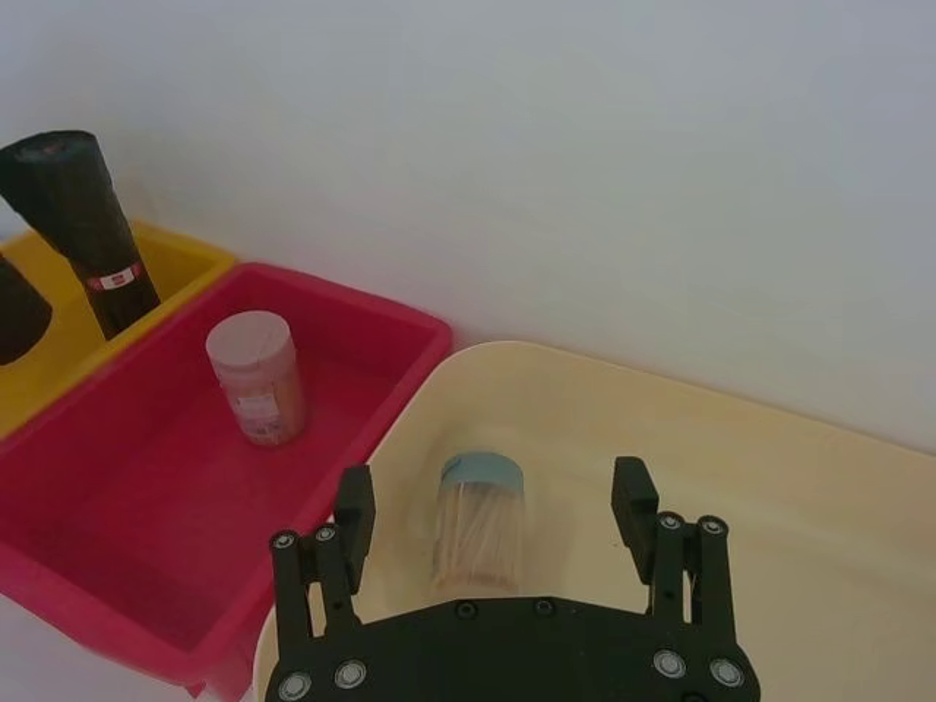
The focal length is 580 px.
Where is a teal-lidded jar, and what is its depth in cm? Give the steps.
Location: (478, 512)
Opposite edges: (435, 522), (524, 527)
Apparent size = √((524 − 435)² + (527 − 522)²) = 89 px
Actual size ≈ 5.0 cm
Distance from the camera = focal length × actual size ÷ apparent size = 580 × 5.0 ÷ 89 = 32.6 cm
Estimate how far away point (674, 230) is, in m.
0.291
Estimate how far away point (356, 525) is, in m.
0.148
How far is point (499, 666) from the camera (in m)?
0.102
